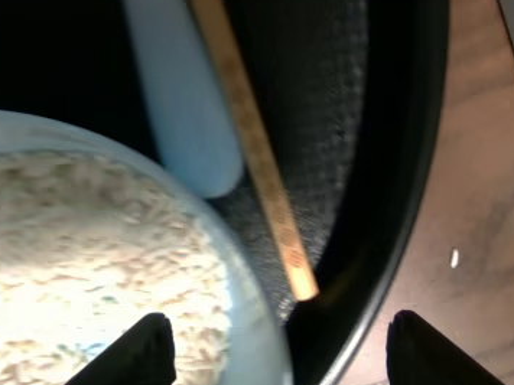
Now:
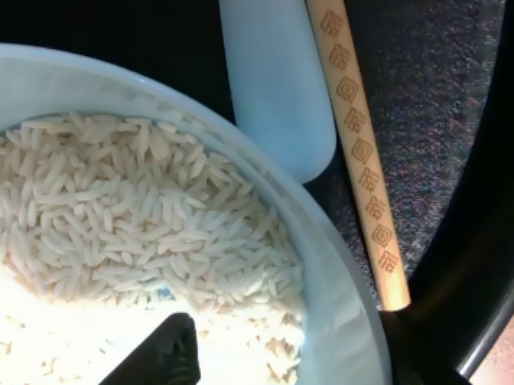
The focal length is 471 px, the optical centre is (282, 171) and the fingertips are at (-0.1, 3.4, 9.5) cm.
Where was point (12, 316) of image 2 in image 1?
out of view
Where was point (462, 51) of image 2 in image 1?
[337, 81]
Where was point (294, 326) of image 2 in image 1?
[222, 314]
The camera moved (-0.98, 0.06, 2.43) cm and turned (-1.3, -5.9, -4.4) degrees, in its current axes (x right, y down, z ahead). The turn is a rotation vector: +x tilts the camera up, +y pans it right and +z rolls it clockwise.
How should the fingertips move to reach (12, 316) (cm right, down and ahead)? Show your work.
In image 1: out of view, so can't triangulate
Depth: about 10.7 cm
Right of the camera = (x - centre x) * depth / focal length = (12 - 282) * 10.7 / 471 = -6.1 cm
Down from the camera = (y - centre y) * depth / focal length = (316 - 171) * 10.7 / 471 = 3.3 cm
Offset = (right, down, depth) - fingertips = (-6.1, 3.3, 10.7) - (-0.1, 3.4, 9.5) = (-6.0, -0.1, 1.2) cm
Between the fingers? no
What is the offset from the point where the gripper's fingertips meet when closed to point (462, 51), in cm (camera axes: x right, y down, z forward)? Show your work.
In image 1: (337, 81)
Lens distortion: small
Corrected for the turn = (337, 81) rotated by (1.3, 5.9, 4.4) degrees = (395, 75)
Parallax in x = 395 - 462 = -67 px
Pixels from centre = 395 - 282 = 113 px
Depth = (focal length * move right - pixels from centre * move ahead) / parallax = (471 * (-0.98) - 113 * 2.43) / (-67) = (-461.58 - 274.59) / (-67) = -736.17 / (-67) = 11.0 cm
Right of the camera = (x - centre x) * depth / focal length = (462 - 282) * 11.0 / 471 = 4.2 cm
Down from the camera = (y - centre y) * depth / focal length = (51 - 171) * 11.0 / 471 = -2.8 cm
Offset = (right, down, depth) - fingertips = (4.2, -2.8, 11.0) - (-0.1, 3.4, 9.5) = (4.3, -6.2, 1.5) cm
Between the fingers? no
